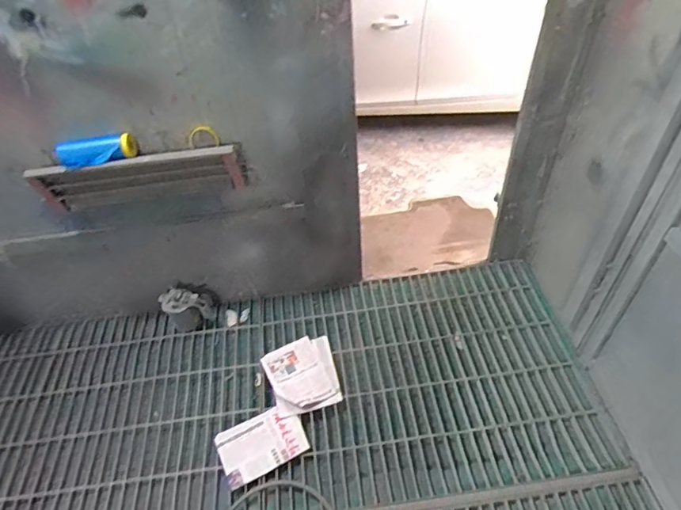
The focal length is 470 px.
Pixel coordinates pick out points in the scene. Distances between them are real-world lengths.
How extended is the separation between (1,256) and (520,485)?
1.93m

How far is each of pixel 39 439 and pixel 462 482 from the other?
1474 millimetres

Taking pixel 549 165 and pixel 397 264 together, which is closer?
pixel 549 165

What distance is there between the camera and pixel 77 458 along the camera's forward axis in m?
1.60

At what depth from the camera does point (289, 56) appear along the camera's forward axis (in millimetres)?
1344

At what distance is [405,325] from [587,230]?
766mm

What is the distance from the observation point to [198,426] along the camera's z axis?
5.386 feet

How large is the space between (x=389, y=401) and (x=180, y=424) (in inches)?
29.18

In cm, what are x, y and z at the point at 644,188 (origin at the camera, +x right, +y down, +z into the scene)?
(80.4, -17.5, 123.3)

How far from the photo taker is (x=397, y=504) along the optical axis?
1.42 meters

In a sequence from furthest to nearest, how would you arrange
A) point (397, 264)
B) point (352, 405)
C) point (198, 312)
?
1. point (397, 264)
2. point (198, 312)
3. point (352, 405)

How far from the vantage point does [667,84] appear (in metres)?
1.11

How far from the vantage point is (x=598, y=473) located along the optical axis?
141.7cm

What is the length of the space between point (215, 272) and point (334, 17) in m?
1.06

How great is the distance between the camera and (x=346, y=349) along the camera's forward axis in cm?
187.9

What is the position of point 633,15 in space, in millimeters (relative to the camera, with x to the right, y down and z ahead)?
(761, -621, 1208)

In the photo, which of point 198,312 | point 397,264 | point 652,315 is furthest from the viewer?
point 397,264

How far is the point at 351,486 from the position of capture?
147.3cm

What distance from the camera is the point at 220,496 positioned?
1.47m

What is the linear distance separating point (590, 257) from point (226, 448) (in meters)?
1.36

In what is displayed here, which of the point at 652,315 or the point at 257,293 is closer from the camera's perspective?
the point at 652,315

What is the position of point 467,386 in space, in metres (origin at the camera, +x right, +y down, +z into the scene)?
(0.461, 0.478, 1.689)
